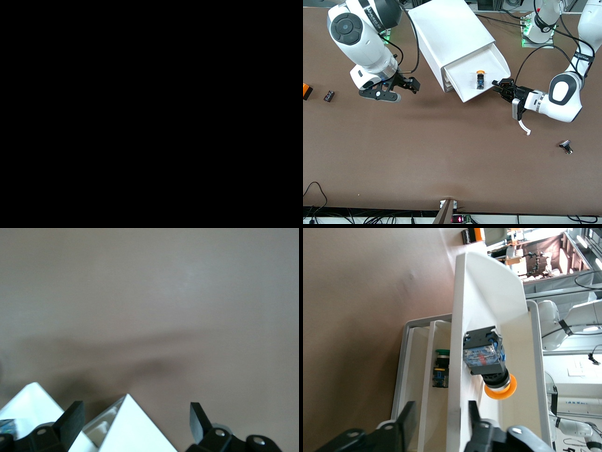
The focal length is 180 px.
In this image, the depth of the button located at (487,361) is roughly seven inches.
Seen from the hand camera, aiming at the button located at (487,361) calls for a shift up.
